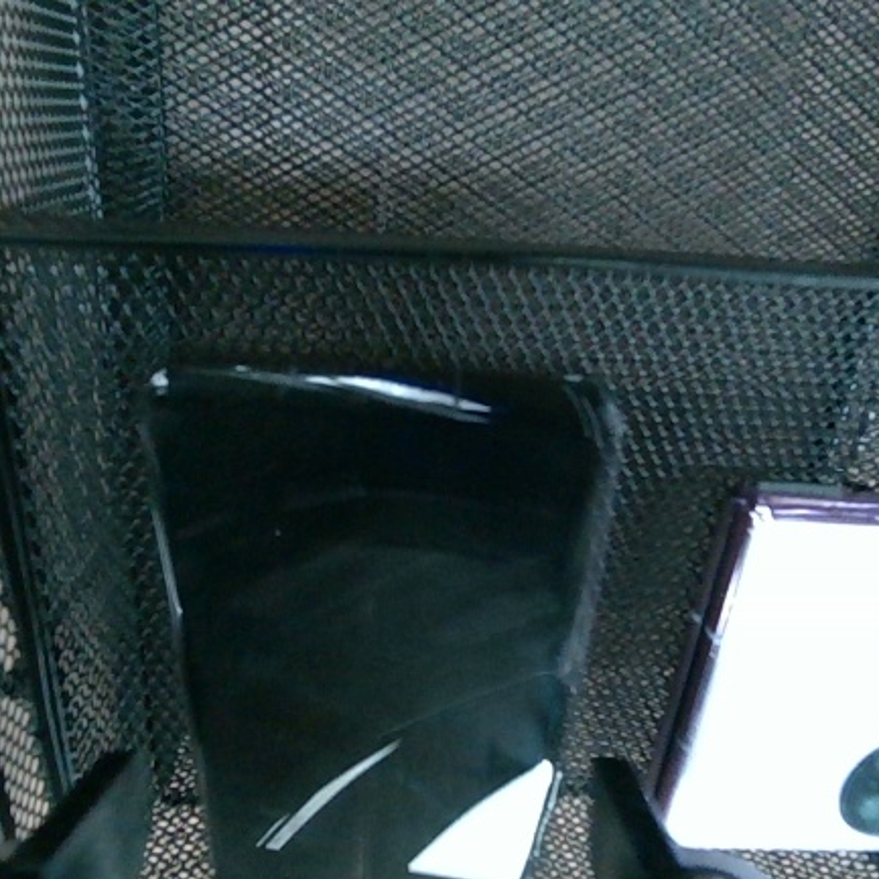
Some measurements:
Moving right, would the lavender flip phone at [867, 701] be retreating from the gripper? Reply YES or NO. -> YES
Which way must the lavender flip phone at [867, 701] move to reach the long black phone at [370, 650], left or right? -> left
